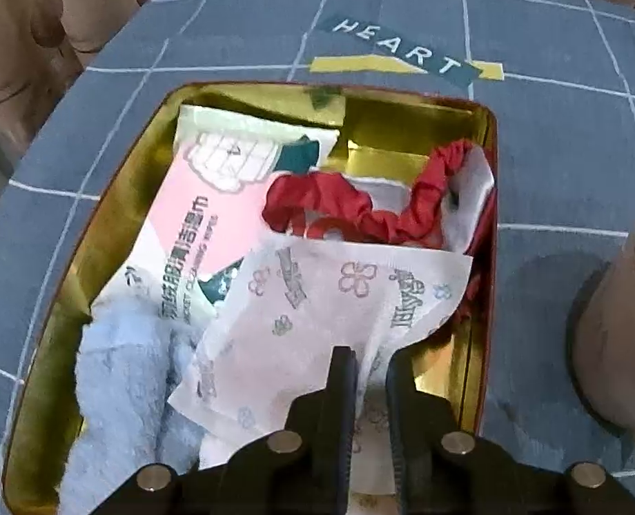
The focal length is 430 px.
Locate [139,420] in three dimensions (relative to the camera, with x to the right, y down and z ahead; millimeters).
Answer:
(-70, 62, 145)

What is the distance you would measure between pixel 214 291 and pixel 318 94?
113mm

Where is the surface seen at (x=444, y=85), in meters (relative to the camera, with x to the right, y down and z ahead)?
(0.082, -0.113, 0.253)

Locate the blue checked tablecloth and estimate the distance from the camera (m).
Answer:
(568, 129), 0.223 m

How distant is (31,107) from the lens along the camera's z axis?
0.486 meters

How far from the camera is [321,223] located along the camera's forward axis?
0.167 meters

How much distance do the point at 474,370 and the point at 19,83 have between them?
626 mm

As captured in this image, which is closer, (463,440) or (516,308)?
(463,440)

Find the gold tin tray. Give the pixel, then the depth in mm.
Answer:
(50,342), 158 mm

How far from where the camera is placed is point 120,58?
12.49 inches

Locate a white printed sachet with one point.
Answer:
(319, 322)

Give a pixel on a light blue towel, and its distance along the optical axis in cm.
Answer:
[126,391], 14.8 cm

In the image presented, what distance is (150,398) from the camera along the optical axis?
0.484ft

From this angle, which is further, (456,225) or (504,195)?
(504,195)

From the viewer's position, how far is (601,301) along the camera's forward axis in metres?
0.135

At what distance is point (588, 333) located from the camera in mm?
145

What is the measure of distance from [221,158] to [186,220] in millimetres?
36

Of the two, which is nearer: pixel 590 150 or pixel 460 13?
pixel 590 150

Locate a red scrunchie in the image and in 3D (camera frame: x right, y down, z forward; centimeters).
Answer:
(368, 208), at (2.0, -1.9, 16.4)

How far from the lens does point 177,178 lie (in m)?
0.190

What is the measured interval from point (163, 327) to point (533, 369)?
15.8cm

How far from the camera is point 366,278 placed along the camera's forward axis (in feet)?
0.494
